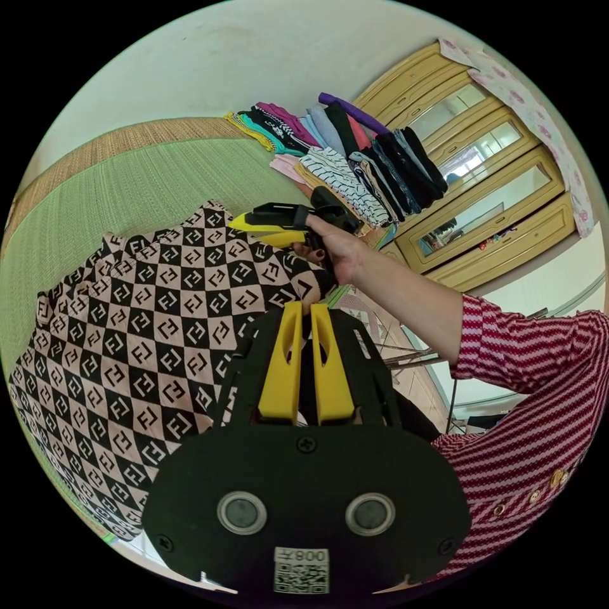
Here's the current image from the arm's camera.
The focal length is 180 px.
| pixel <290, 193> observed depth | 0.481 metres |
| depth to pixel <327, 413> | 0.061 metres |
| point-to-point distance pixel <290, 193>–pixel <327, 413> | 0.579 metres |
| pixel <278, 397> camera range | 0.067 metres |
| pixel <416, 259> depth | 1.374 metres |
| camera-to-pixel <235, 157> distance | 0.416 metres |
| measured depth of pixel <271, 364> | 0.079 metres |
